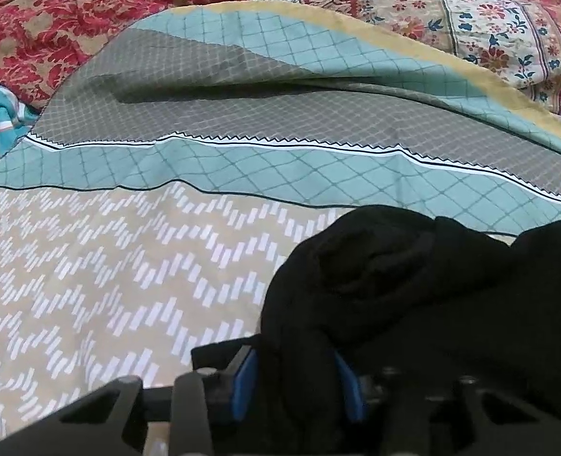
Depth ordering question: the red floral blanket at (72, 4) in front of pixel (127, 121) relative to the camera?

No.

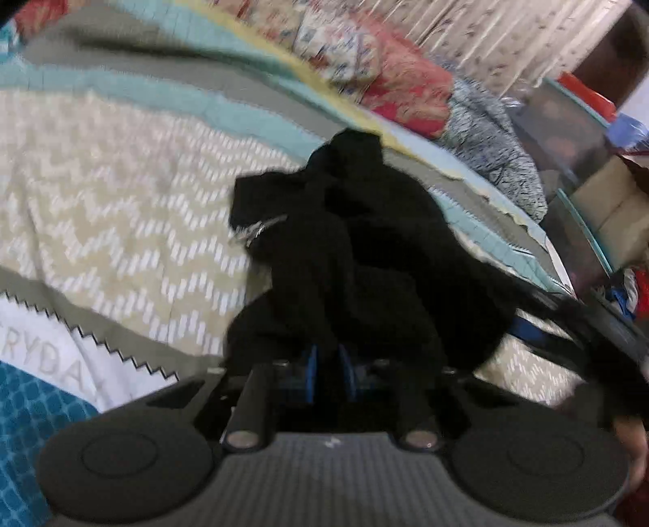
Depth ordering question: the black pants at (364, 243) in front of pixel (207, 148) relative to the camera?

Yes.

